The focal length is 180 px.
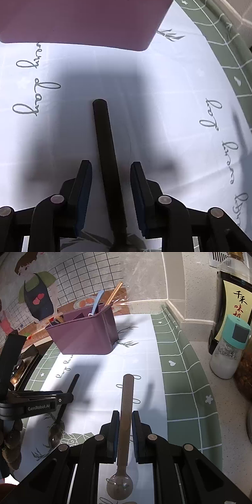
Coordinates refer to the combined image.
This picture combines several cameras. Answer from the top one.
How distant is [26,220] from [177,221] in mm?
69

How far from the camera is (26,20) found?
0.416ft

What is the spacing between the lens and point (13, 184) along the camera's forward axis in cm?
10.8

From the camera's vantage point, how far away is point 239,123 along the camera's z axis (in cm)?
18.7

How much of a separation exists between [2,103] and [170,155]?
15.6 centimetres

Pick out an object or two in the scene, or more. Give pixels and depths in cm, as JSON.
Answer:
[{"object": "dark spoon", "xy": [109, 172], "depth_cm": 13.0}, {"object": "white-and-green mat", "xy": [166, 104], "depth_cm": 16.7}]

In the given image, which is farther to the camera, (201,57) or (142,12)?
(201,57)

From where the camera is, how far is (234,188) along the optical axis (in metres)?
0.153

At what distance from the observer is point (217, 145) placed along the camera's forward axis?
0.166 metres

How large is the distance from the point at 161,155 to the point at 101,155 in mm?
51

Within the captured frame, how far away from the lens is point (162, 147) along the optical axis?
0.150 metres

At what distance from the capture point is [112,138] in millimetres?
142

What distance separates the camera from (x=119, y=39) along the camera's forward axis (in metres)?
0.167

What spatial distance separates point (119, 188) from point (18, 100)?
0.114 m

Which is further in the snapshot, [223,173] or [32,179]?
[223,173]

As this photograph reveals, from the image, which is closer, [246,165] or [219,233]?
[219,233]

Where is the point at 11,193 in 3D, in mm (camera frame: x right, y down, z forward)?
(-85, 53, 105)

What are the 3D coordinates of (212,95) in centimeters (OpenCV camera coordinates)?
(10.4, -3.5, 19.0)
